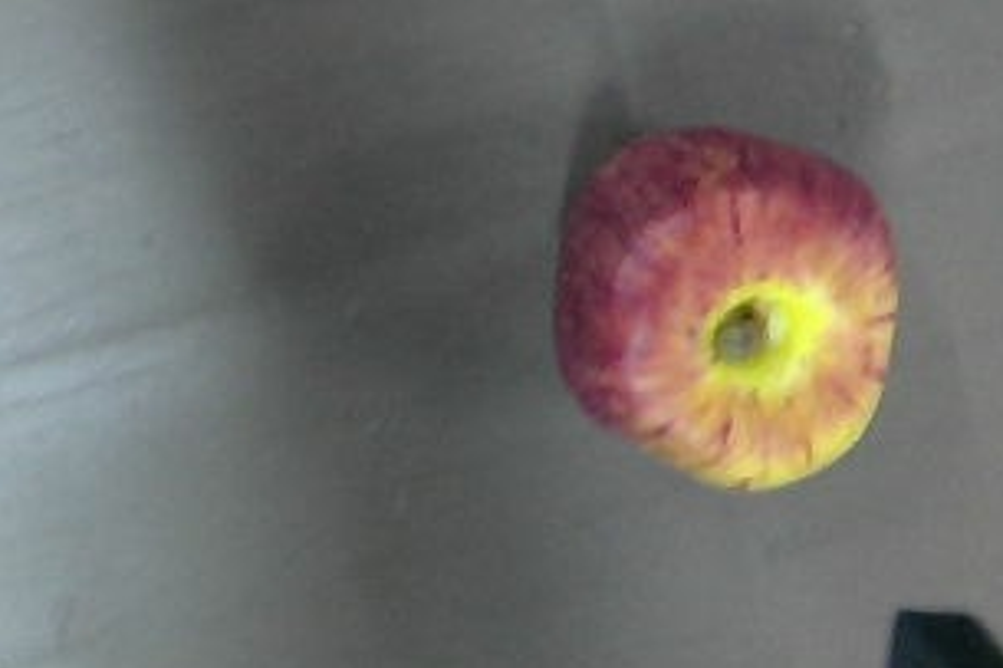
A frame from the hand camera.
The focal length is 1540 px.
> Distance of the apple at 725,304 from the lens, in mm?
285 mm
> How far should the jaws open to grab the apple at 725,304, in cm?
6.1 cm
